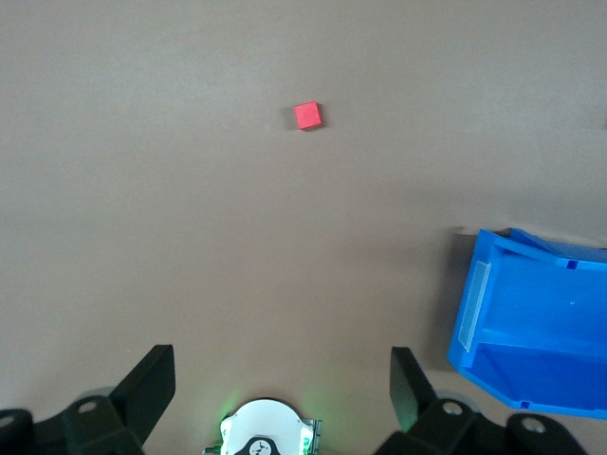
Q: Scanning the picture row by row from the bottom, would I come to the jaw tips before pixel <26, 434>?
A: no
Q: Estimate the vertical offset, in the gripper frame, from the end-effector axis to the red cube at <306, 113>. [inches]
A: 7.8 up
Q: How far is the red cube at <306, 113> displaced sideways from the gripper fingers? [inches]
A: 0.4 to the right
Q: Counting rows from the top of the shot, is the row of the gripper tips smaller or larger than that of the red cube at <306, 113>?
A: larger
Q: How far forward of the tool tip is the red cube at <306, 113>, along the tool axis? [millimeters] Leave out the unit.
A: 381
